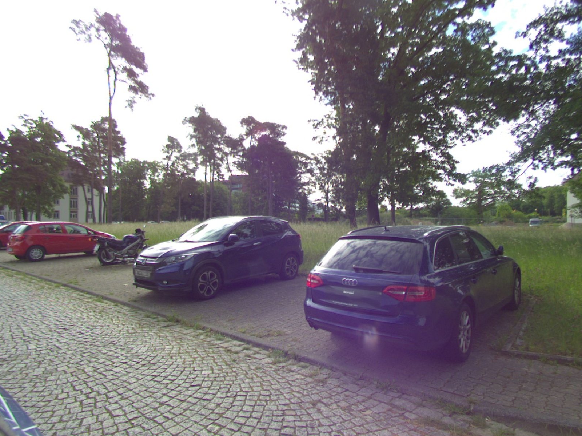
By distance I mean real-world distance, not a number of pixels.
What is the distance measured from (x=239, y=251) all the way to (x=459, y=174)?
2563 centimetres

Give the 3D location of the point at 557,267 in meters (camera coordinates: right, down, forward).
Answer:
(5.38, 0.97, 7.39)

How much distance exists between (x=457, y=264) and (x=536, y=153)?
17.1 m

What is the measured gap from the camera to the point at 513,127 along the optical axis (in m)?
21.1

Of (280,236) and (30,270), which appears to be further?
(30,270)

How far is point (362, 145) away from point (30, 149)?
1850 inches

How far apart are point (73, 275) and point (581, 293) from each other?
11609 mm

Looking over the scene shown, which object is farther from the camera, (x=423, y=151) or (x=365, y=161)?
(x=423, y=151)

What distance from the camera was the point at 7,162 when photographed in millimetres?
54713

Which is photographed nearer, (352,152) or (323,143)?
(352,152)

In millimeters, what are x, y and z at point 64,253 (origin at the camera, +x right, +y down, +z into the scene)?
(-9002, 1370, 14310)

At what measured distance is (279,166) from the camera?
60.2 metres

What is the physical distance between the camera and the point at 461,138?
3124cm

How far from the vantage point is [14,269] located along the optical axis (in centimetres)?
1175

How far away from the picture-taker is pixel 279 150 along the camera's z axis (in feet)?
201

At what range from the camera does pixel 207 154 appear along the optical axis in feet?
188

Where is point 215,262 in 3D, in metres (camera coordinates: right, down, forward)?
(-1.48, 0.86, 7.10)

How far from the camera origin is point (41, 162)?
57.9 meters

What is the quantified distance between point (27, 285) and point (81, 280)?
3.71ft

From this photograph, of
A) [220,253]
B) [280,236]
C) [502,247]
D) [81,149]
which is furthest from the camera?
[81,149]

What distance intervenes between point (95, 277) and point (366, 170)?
2024cm

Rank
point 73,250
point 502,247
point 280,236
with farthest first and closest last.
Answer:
point 73,250, point 280,236, point 502,247

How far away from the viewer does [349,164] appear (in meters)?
25.5
